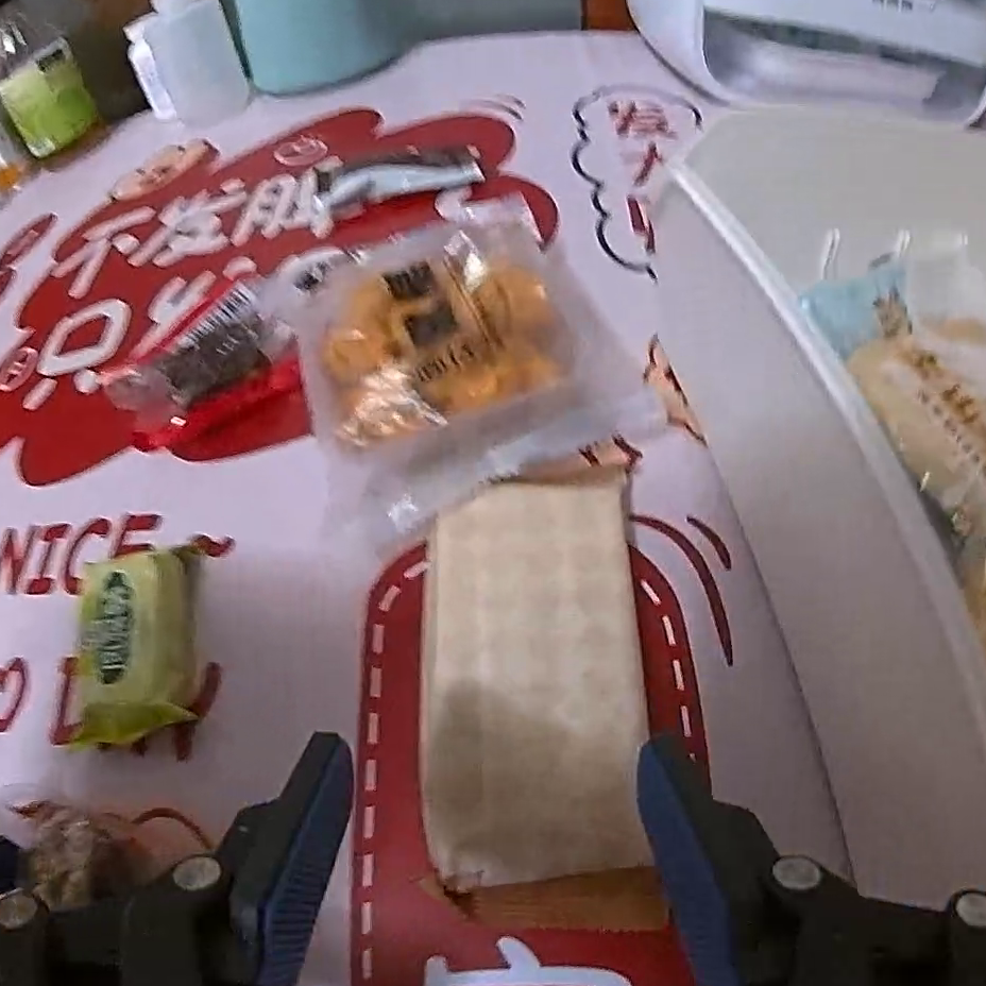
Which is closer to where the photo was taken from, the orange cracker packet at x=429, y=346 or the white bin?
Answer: white bin
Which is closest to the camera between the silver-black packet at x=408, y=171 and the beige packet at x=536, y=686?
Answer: beige packet
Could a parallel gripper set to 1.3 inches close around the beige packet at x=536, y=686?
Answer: no
